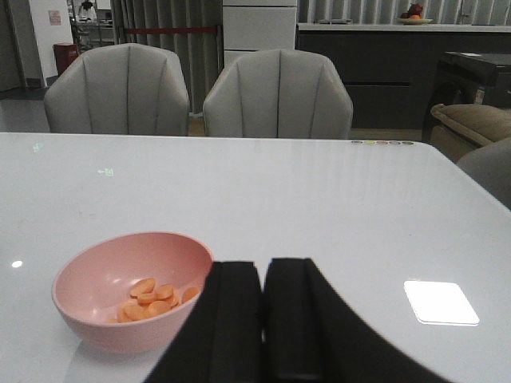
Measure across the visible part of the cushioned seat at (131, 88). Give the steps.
True size ≈ 41.5 cm
Edge pixels: (51, 87), (186, 90)
Size in pixels = sqrt((186 - 51)^2 + (90 - 87)^2) = 135 px
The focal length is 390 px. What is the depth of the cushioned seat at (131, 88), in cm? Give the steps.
Distance from the camera = focal length * true size / size in pixels = 390 * 41.5 / 135 = 119.9 cm
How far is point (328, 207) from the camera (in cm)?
59.1
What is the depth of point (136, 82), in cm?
129.0
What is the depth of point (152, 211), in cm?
57.7
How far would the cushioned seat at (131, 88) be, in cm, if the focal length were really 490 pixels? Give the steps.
Distance from the camera = focal length * true size / size in pixels = 490 * 41.5 / 135 = 150.6 cm
